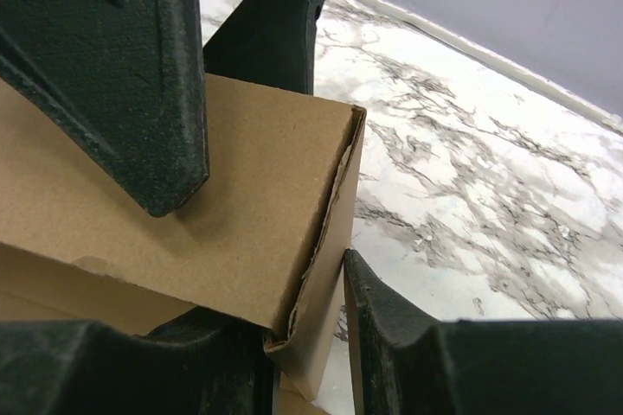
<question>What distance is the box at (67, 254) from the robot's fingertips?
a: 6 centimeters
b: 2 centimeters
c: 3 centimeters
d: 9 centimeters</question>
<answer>d</answer>
